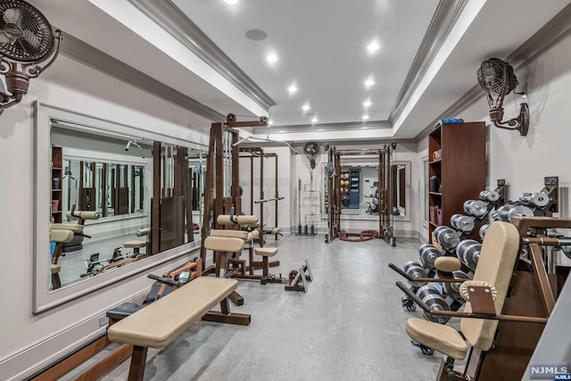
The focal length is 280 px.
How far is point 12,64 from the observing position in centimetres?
181

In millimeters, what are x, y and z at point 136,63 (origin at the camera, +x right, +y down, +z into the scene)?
(-1577, -1345, 2932)

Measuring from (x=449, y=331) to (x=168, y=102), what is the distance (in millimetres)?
3926

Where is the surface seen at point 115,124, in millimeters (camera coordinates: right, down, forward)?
(-1796, -698, 2918)

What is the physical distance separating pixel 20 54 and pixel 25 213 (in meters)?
1.13

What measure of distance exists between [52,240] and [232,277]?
99.5 inches

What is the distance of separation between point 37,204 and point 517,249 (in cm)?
328

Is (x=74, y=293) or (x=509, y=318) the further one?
(x=74, y=293)

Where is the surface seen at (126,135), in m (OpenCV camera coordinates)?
(-1.78, -0.62, 3.09)

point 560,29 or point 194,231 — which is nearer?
point 560,29

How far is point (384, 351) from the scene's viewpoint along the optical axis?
246cm

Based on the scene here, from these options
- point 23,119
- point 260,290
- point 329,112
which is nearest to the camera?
point 23,119

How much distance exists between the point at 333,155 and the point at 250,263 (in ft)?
13.0

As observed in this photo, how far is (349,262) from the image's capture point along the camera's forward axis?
5.27 meters

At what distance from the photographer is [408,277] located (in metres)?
2.23

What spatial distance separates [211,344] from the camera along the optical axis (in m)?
2.55

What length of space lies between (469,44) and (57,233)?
4044 millimetres

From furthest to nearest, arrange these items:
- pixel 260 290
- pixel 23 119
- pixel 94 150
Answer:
1. pixel 260 290
2. pixel 94 150
3. pixel 23 119

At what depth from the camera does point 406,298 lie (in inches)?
135

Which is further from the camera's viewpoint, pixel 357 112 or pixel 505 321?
pixel 357 112

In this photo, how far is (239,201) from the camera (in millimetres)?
4562

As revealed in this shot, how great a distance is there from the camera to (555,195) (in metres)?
2.21

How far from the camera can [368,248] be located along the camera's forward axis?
6410 mm
